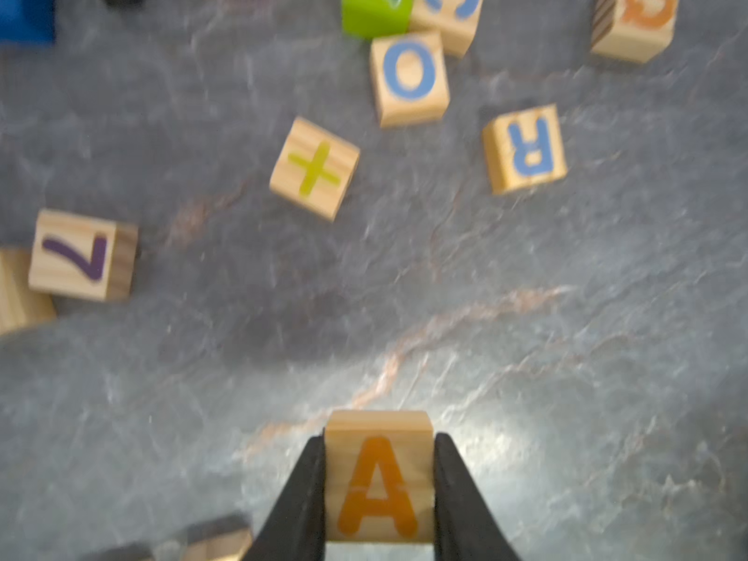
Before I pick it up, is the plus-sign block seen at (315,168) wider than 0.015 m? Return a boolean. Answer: True
